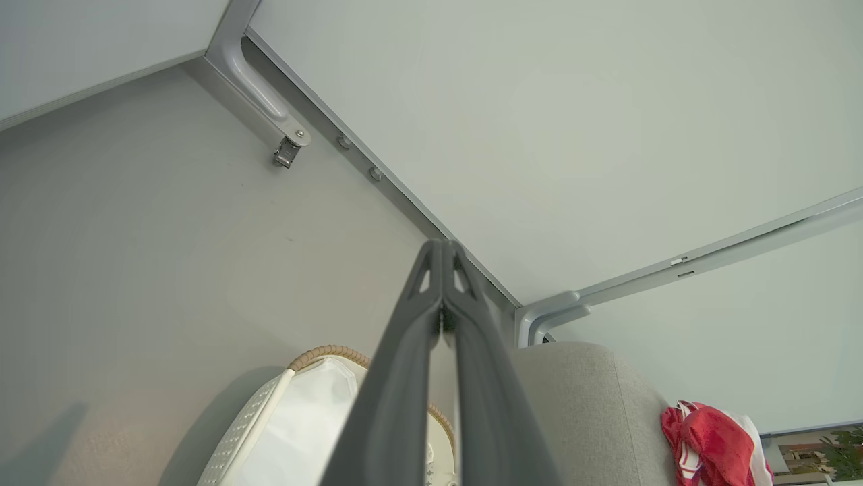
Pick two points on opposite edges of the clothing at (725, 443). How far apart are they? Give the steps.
Actual size ≈ 12.7 cm
Edges: (668, 443), (760, 443)
Size in pixels = 760 − 668 = 92 px
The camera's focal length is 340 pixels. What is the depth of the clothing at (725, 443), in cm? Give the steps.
Distance = focal length × actual size ÷ size in pixels = 340 × 12.7 ÷ 92 = 46.9 cm
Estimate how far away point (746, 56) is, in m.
0.468
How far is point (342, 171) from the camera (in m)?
0.683
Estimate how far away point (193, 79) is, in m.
0.511
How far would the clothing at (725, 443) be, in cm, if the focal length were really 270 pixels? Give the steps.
Distance = focal length × actual size ÷ size in pixels = 270 × 12.7 ÷ 92 = 37.3 cm
